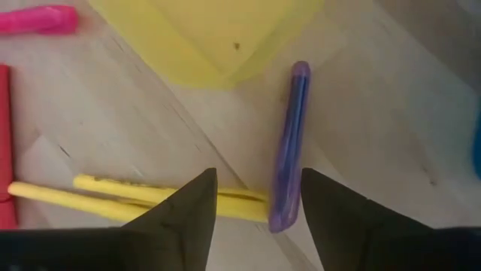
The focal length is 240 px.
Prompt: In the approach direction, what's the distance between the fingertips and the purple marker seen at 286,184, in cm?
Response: 1.9cm

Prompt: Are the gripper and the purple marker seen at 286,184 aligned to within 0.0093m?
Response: No

